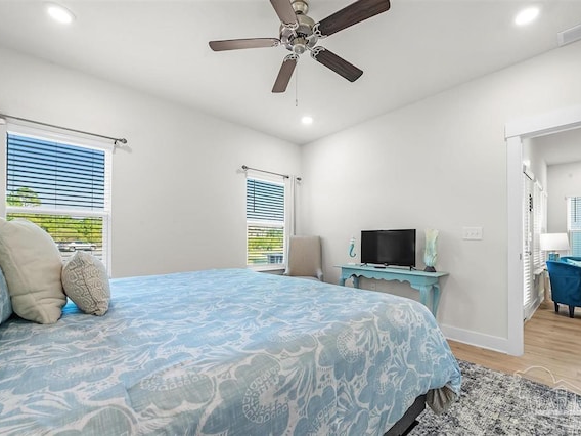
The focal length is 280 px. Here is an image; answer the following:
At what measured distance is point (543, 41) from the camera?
2.34 metres

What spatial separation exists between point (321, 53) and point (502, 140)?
2056 millimetres

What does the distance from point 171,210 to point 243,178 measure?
3.82ft

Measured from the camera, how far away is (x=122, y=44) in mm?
2452

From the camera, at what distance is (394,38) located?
7.65ft

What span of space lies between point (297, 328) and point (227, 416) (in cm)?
41

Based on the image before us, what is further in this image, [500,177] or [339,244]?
[339,244]

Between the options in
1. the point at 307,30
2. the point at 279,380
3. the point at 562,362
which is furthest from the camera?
the point at 562,362

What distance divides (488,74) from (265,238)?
3.45 m

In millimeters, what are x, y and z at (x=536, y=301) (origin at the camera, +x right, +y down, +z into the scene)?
(3923, 1328, 4364)

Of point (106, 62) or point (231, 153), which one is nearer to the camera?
point (106, 62)

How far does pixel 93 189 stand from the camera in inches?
117

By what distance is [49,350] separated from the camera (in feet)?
2.85

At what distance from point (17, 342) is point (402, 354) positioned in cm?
145

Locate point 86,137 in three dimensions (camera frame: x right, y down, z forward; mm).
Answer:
(-2061, -812, 2866)

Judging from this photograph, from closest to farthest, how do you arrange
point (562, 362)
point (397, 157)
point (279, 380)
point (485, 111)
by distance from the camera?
point (279, 380) → point (562, 362) → point (485, 111) → point (397, 157)

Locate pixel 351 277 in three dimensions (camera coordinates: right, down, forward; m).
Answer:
(0.89, 0.87, 4.03)

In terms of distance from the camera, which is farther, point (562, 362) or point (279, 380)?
point (562, 362)

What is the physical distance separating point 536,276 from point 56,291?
5932 mm

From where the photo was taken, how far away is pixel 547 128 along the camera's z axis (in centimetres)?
248

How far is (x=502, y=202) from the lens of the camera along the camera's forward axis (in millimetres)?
2738

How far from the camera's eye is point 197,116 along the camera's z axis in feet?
12.1

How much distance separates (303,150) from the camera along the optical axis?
4961 mm
